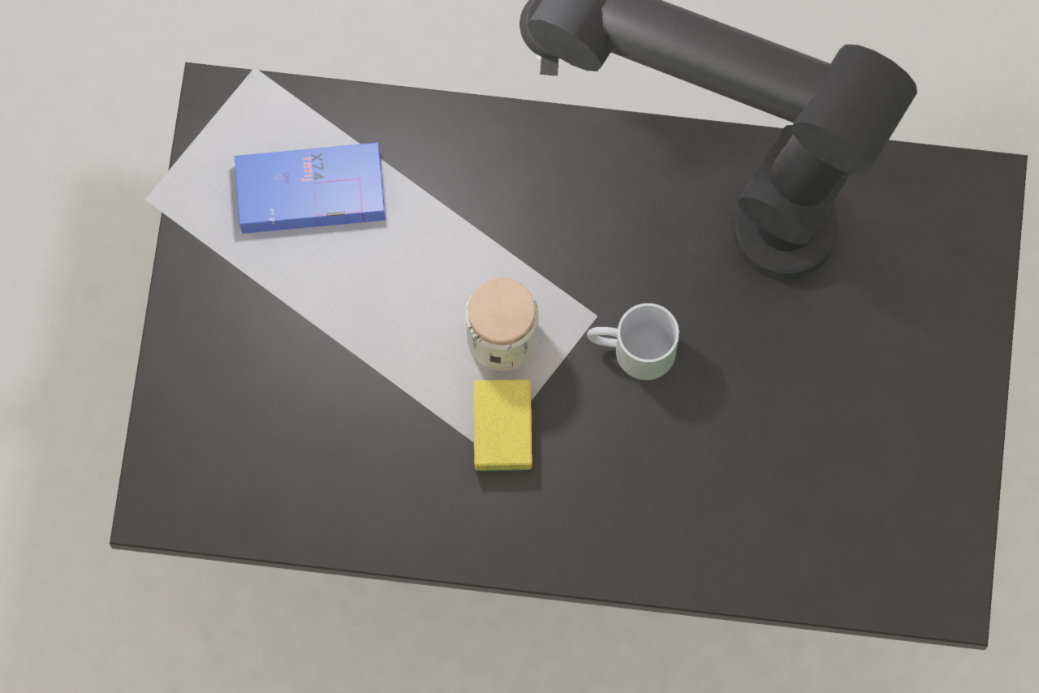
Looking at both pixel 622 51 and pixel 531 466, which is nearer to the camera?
pixel 622 51

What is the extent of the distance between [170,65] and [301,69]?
19.2 centimetres

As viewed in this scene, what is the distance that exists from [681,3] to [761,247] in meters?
0.890

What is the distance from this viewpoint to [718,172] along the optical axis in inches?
159.31

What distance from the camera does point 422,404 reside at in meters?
3.967

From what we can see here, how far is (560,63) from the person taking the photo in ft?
15.610

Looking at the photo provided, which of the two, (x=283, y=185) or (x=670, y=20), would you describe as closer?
(x=670, y=20)

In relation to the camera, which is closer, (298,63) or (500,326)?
(500,326)

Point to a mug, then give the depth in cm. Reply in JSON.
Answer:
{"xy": [642, 341], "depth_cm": 398.3}

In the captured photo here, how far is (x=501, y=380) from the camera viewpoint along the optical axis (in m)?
3.942

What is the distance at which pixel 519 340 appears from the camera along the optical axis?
3.879m

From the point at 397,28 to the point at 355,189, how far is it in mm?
820

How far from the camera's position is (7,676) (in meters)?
4.514

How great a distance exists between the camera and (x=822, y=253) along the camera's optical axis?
3.980 m

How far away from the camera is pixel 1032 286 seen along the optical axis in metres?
4.660

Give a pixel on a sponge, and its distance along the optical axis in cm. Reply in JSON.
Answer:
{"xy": [502, 425], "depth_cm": 392.5}

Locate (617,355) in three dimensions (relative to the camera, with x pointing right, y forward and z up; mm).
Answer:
(120, 3968, -10)

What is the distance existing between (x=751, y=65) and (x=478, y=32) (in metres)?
1.280

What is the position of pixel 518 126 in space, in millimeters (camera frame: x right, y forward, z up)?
(-2, 4065, 276)
